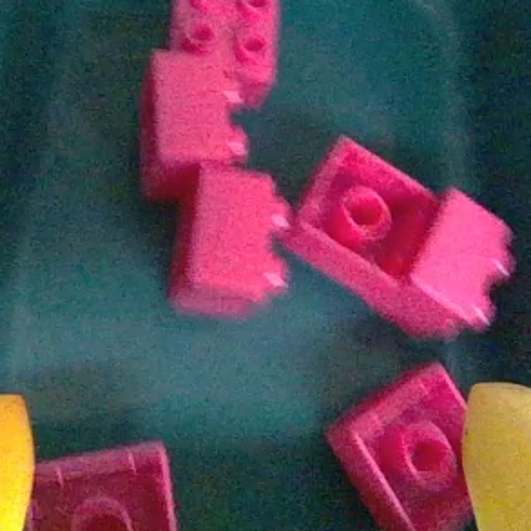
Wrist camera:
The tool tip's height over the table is 101 millimetres.
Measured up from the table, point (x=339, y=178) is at 21 millimetres.
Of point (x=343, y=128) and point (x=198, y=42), point (x=198, y=42) is higher.
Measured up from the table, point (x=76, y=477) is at 24 millimetres.
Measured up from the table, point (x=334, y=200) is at 22 millimetres.
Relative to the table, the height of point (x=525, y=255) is 24 millimetres.
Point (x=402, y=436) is 23 millimetres above the table.
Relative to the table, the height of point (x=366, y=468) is 20 millimetres.
